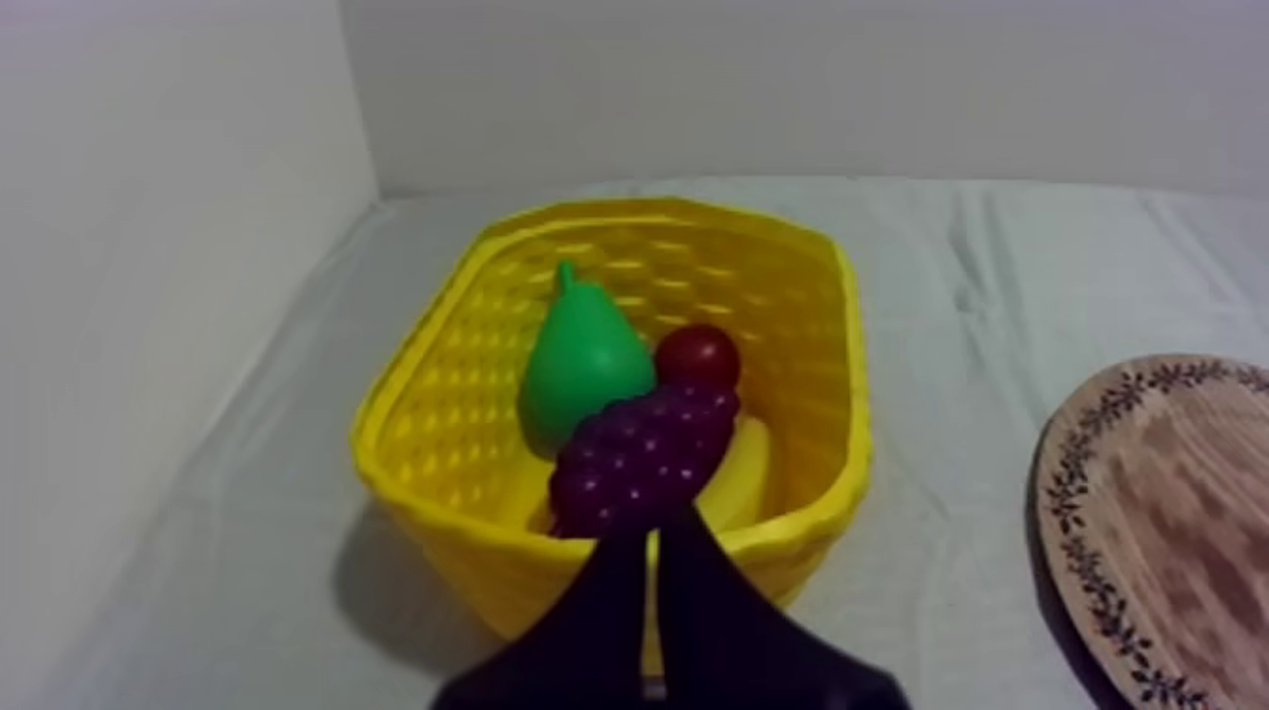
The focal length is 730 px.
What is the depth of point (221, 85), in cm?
42.3
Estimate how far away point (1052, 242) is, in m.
0.497
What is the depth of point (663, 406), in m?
0.324
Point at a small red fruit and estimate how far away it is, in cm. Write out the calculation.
Position in the image: (695, 354)
Edges: (655, 349), (739, 362)
Apparent size = √((739 − 655)² + (362 − 349)²) = 85 px
Actual size ≈ 4.5 cm
Distance = focal length × actual size / apparent size = 730 × 4.5 / 85 = 38.6 cm
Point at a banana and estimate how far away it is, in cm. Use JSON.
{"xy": [750, 473], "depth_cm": 32.7}
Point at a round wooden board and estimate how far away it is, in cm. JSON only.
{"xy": [1181, 531], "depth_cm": 27.9}
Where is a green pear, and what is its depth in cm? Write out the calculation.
Position in the image: (582, 369)
Edges: (519, 387), (622, 314)
Apparent size = √((622 − 519)² + (387 − 314)²) = 126 px
Actual size ≈ 6.5 cm
Distance = focal length × actual size / apparent size = 730 × 6.5 / 126 = 37.7 cm
